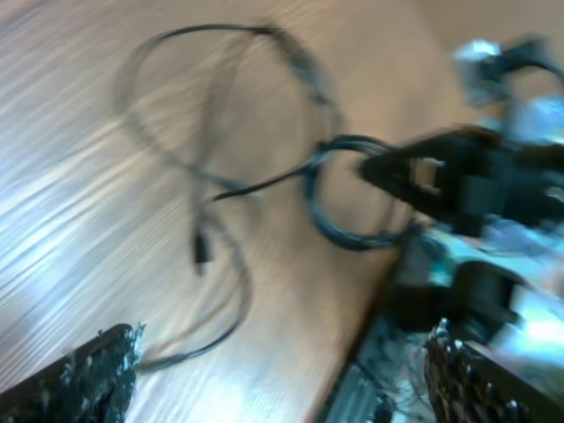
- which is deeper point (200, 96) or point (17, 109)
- Point (200, 96).
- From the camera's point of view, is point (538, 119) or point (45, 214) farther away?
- Point (538, 119).
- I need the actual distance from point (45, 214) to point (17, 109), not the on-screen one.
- Approximately 87 millimeters.
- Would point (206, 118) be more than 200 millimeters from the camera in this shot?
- Yes.
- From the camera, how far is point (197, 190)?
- Approximately 390 millimeters.
